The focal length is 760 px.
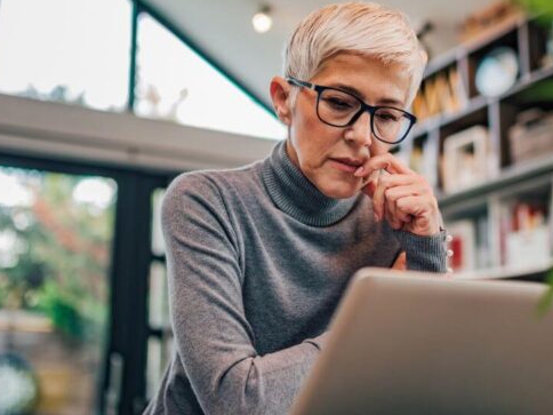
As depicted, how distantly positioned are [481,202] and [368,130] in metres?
2.60

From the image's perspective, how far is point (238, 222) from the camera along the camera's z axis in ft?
3.69

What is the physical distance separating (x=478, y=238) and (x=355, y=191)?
264cm

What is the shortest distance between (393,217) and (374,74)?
0.21m

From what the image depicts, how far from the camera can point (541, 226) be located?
10.2ft

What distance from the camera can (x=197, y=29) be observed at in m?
4.90

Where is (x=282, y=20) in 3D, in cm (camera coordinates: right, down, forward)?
(4, -112, 453)

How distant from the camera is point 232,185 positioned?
3.81ft

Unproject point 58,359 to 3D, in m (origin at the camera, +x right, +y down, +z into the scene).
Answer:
(-1.19, 0.83, 4.26)

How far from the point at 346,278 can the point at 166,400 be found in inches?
12.7

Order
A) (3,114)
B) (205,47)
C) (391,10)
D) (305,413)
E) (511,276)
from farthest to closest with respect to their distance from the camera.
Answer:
(205,47) > (3,114) > (511,276) > (391,10) > (305,413)

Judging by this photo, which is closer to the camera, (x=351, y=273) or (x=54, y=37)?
(x=351, y=273)

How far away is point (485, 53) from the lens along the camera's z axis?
365 centimetres

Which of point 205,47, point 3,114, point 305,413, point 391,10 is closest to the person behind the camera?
point 305,413

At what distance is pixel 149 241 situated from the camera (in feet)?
14.7

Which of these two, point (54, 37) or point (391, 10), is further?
point (54, 37)

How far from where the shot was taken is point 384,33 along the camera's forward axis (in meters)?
1.08

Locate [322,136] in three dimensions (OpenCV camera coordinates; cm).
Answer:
(7, -11, 115)

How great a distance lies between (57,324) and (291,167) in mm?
3385

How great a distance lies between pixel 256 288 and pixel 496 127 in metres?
2.55

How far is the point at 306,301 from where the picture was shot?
113 cm

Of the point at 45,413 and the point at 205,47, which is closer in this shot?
the point at 45,413

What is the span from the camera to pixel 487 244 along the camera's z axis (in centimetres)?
358
